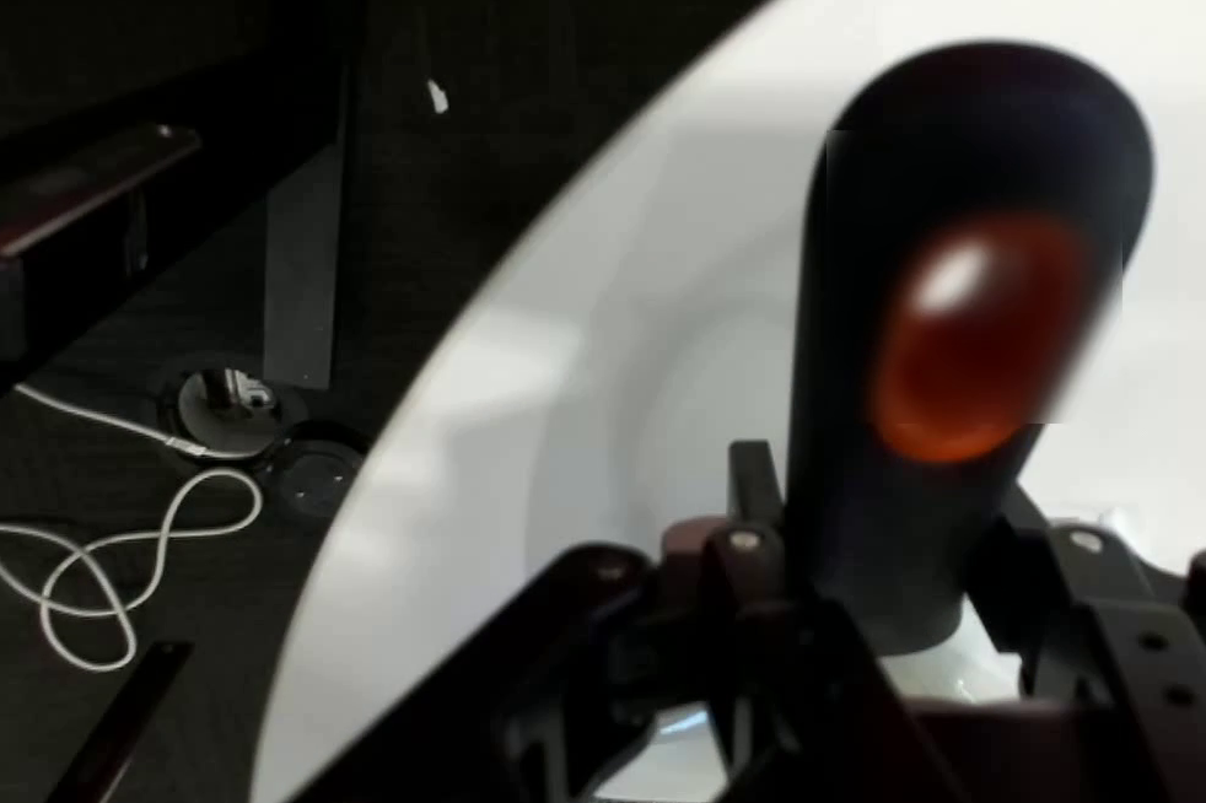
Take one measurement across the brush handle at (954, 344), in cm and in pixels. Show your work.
True span ≈ 3.1 cm
Endpoints: (800, 272), (1058, 393)
Apparent span = √((1058 - 800)² + (393 - 272)²) = 285 px
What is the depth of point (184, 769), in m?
1.299
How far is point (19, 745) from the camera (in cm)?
125.4
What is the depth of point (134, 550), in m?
1.124
